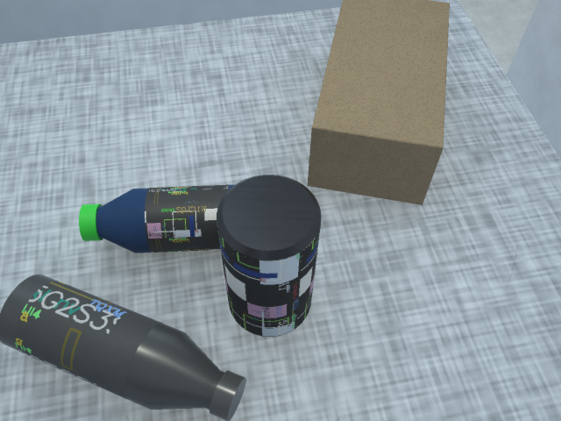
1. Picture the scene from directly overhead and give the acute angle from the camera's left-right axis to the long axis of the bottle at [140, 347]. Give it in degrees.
22
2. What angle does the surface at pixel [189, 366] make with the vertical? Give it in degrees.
65
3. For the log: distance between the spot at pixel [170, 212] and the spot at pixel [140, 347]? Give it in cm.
11
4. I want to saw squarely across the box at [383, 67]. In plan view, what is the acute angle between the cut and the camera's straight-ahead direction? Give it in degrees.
78
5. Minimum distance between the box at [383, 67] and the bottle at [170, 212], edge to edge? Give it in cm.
6
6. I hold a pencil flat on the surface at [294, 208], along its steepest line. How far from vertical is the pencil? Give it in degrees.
90
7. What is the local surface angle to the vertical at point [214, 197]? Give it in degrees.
89
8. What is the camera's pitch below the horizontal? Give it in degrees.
54
